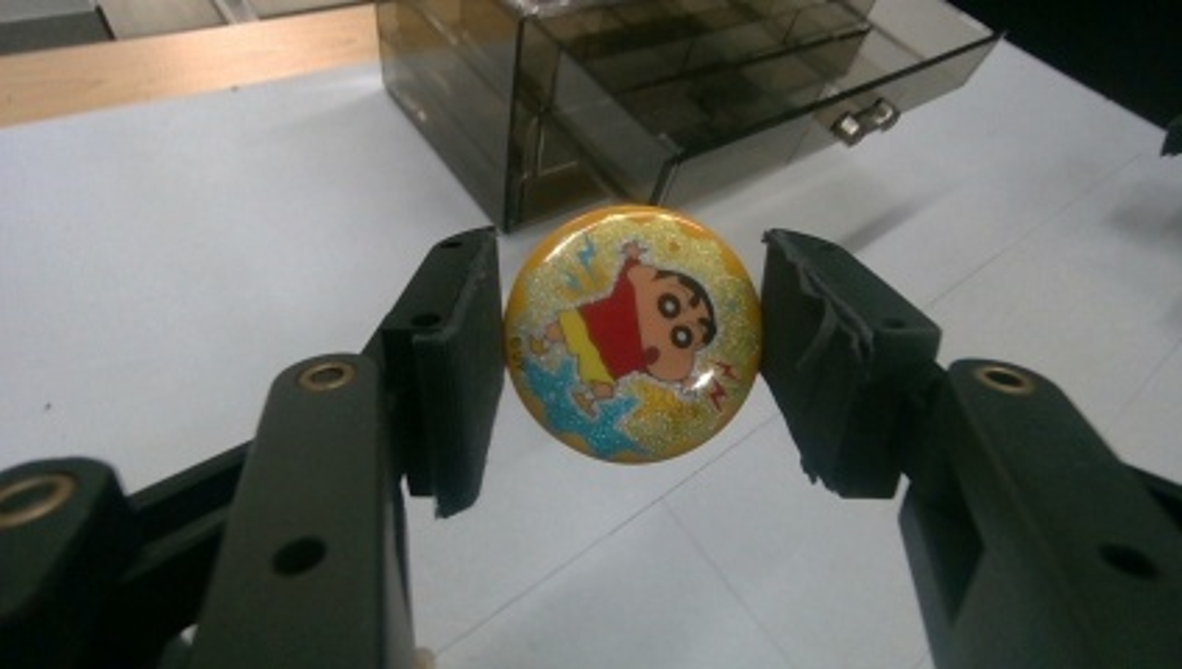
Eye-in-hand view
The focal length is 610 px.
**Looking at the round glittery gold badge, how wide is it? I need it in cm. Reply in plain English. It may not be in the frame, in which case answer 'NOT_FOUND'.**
The width of the round glittery gold badge is 4.0 cm.

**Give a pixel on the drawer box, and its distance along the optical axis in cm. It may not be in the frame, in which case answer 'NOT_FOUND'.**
(x=670, y=85), 26.0 cm

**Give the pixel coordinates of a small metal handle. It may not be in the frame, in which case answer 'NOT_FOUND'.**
(x=862, y=121)

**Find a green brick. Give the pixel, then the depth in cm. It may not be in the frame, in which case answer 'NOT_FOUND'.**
NOT_FOUND

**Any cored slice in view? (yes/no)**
No.

